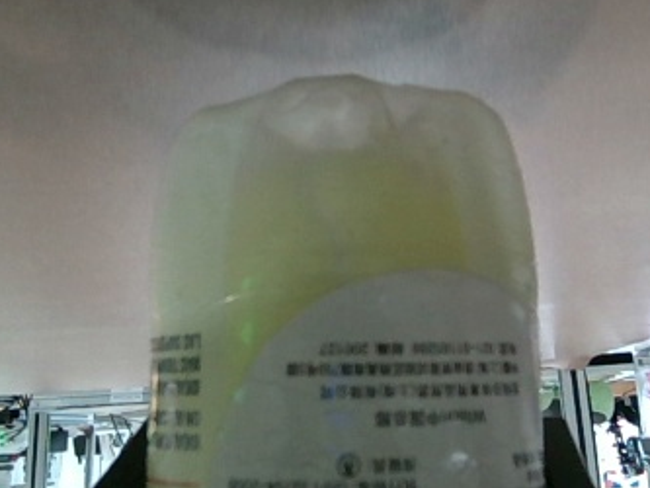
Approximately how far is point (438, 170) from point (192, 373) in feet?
0.17

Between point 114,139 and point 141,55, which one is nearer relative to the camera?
point 141,55

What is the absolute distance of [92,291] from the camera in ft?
1.48

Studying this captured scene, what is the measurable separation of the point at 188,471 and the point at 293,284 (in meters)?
0.03

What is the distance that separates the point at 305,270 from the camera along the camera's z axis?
11.7 centimetres

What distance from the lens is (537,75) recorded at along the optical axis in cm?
18.4

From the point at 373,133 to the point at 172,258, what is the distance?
40mm

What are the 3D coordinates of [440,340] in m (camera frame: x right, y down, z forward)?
(0.018, 0.015, 0.116)

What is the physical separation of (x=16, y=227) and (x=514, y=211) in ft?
0.77

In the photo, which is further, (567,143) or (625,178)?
(625,178)

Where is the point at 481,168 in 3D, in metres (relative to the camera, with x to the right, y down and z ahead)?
(0.027, -0.013, 0.128)

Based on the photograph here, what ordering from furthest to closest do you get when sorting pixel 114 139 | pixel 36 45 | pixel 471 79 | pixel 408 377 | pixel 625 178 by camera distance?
pixel 625 178, pixel 114 139, pixel 471 79, pixel 36 45, pixel 408 377

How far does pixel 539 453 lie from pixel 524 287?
2.8cm

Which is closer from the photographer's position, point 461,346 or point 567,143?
point 461,346

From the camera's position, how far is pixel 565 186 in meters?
0.28

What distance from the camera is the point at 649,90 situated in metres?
0.19

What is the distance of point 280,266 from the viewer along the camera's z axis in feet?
0.39

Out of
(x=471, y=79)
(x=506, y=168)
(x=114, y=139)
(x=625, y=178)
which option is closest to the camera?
(x=506, y=168)

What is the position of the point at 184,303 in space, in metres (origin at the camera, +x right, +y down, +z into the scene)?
(-0.022, 0.009, 0.127)

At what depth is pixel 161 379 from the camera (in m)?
0.13

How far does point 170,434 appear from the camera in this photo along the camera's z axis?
0.12 metres

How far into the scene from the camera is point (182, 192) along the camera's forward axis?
0.13 meters

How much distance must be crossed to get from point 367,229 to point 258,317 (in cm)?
2.1
